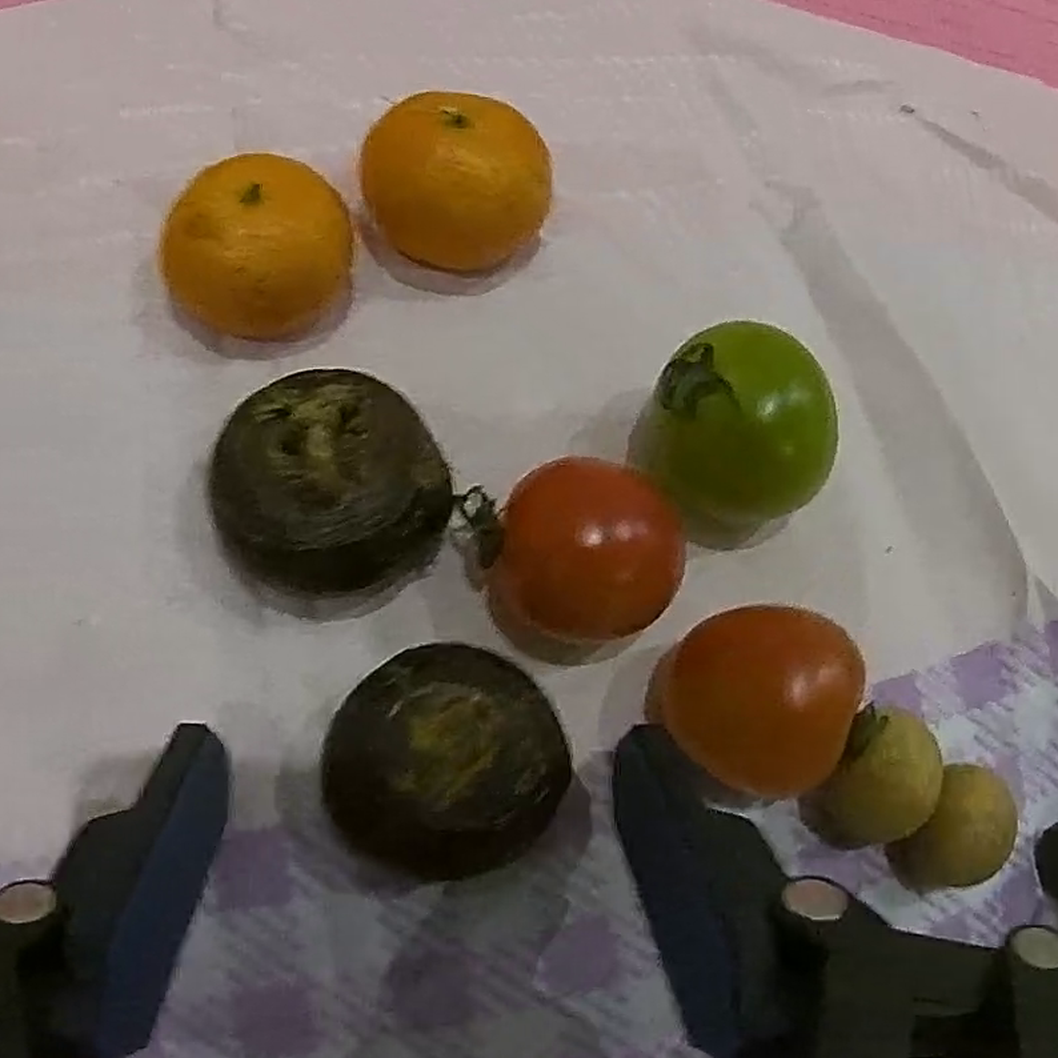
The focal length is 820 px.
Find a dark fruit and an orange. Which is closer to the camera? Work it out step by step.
Dark fruit: at (447, 752), depth ≈ 11.4 cm
Orange: at (455, 168), depth ≈ 15.0 cm
Depths: 11.4 < 15.0
Answer: dark fruit
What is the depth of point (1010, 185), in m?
0.217
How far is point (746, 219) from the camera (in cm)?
19.1
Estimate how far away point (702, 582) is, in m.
0.152
